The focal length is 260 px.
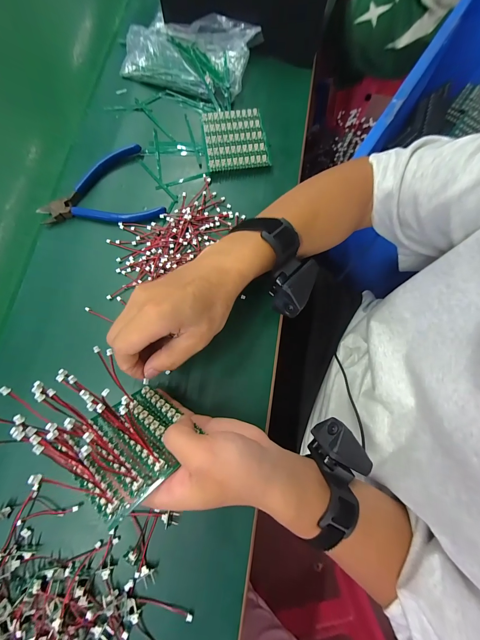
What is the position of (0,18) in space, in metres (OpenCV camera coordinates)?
(-0.628, -0.789, 0.687)

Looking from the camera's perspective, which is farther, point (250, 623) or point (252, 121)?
point (250, 623)

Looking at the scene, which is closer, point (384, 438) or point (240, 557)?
point (240, 557)

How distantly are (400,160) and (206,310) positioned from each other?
24.1 centimetres

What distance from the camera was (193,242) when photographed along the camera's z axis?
0.313m

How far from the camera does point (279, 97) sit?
38.0cm

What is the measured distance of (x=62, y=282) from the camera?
0.338 m

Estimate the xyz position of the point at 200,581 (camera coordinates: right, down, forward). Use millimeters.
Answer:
(-36, 237, 238)

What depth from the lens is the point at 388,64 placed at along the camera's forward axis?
2.486 feet

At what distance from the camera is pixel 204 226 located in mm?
316

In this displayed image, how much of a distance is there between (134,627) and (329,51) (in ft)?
3.778

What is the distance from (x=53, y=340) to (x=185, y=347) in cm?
21.6

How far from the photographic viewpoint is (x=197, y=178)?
0.338m

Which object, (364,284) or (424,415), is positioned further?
(364,284)

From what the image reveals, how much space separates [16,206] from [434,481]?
55.4cm

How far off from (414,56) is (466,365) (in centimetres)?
97.1

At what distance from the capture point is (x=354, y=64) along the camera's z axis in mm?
754

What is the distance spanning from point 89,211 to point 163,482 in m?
0.303

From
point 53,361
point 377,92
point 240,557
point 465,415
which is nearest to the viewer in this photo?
point 465,415

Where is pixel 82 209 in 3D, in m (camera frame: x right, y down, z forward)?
(-0.188, -0.131, 0.313)

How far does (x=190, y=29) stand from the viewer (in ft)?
1.271

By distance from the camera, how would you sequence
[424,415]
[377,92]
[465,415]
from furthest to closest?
[377,92] → [424,415] → [465,415]

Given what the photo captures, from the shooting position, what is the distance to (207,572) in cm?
24.3
